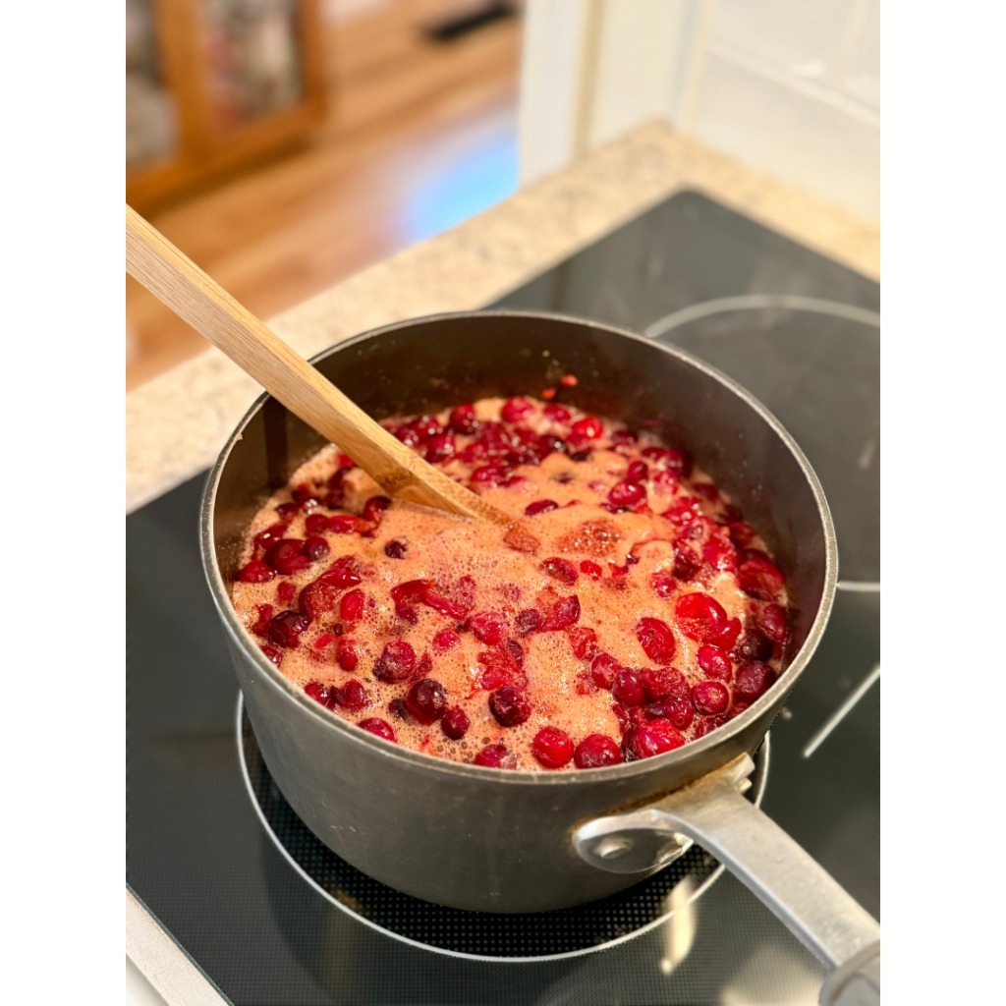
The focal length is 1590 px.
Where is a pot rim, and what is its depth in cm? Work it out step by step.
Location: (502, 772)
Endpoints: (210, 582), (829, 606)
Span in pixels = sqrt((829 - 210)^2 + (606 - 582)^2) = 619 px
Real span: about 19.6 cm
Distance = focal length * real span / span in pixels = 1590 * 19.6 / 619 = 50.3 cm
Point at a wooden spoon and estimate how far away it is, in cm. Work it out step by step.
Location: (289, 375)
Endpoints: (126, 240), (506, 523)
Span in pixels = sqrt((506 - 126)^2 + (523 - 240)^2) = 474 px
Real span: about 16.9 cm
Distance = focal length * real span / span in pixels = 1590 * 16.9 / 474 = 56.7 cm
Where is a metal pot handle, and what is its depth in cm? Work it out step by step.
Location: (751, 866)
Endpoints: (596, 818), (877, 951)
Span in pixels = sqrt((877 - 596)^2 + (951 - 818)^2) = 311 px
Real span: about 9.4 cm
Distance = focal length * real span / span in pixels = 1590 * 9.4 / 311 = 48.1 cm
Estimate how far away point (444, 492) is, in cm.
62.1
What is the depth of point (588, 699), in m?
0.573
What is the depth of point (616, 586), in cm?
61.1
